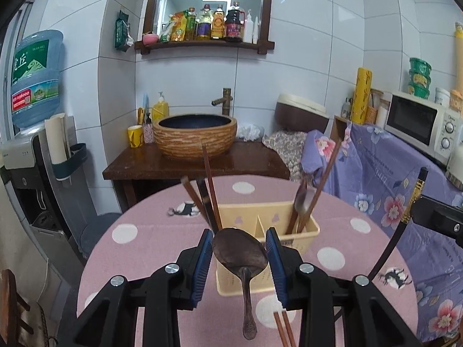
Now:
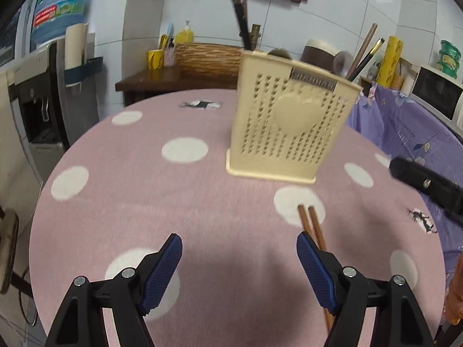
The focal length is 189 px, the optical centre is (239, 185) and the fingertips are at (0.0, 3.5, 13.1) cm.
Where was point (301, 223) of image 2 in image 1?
[276, 325]
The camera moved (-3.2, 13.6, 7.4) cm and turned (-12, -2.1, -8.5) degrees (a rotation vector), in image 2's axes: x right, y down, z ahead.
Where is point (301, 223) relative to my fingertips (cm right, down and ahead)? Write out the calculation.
In image 1: (276, 325)
Lens distortion: too large to triangulate
Estimated depth ≈ 20.6 cm
Right of the camera ≈ 7.1 cm
Down from the camera ≈ 4.4 cm
From the fingertips = (right, down, depth) − fingertips = (7.1, 4.4, 20.6) − (0.0, 3.5, 13.1) = (7.1, 0.9, 7.5) cm
Would the fingertips close on that exact spot? no
